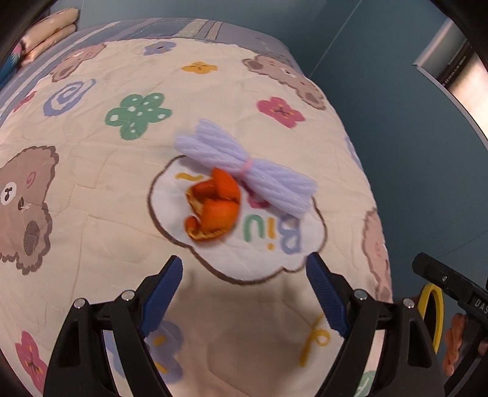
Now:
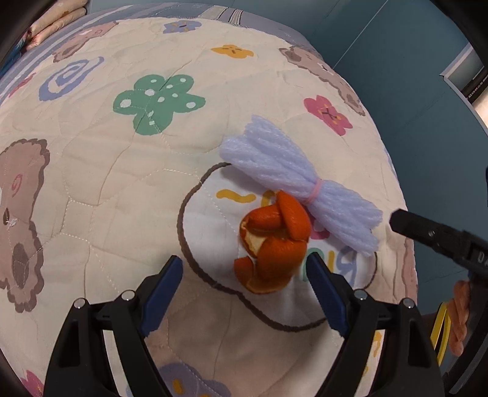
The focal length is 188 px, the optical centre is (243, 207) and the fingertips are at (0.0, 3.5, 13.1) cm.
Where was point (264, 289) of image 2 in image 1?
[205, 238]
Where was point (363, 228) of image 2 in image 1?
[292, 194]
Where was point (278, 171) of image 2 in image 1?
[213, 154]
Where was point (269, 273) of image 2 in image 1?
[208, 226]
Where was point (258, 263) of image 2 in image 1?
[202, 221]
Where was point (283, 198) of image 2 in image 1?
[216, 172]
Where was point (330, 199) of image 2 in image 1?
[259, 172]
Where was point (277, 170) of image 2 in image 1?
[212, 153]
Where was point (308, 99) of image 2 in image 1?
[262, 101]
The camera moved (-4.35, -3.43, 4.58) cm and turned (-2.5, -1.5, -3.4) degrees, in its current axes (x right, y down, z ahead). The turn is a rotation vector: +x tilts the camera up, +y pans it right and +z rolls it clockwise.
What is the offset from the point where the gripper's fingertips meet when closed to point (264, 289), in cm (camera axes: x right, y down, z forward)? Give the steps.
In image 1: (205, 238)
Lens distortion: small
Without the rotation = (205, 238) rotated by (2.5, 1.5, 3.4) degrees = (209, 227)
Disparity in y = 227 - 289 = -62 px
Pixels from centre = 227 - 207 = 20 px
Depth = (focal length · move down - pixels from centre · move ahead) / disparity = (188 · (-3.43) - 20 · 4.58) / (-62) = (-644.84 - 91.6) / (-62) = -736.44 / (-62) = 11.9 cm
Right of the camera ≈ 1.4 cm
Down from the camera ≈ 5.5 cm
Offset = (right, down, depth) - fingertips = (1.4, 5.5, 11.9) - (0.0, 3.5, 13.1) = (1.4, 2.0, -1.2) cm
Would closing now pinch that exact spot? maybe
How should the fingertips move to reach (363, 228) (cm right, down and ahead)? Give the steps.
In image 1: (292, 194)
Lens distortion: too large to triangulate
Estimated depth ≈ 13.1 cm
Right of the camera ≈ 9.8 cm
Down from the camera ≈ 1.7 cm
Offset = (right, down, depth) - fingertips = (9.8, 1.7, 13.1) - (0.0, 3.5, 13.1) = (9.8, -1.8, 0.0) cm
Would closing now pinch that exact spot? no
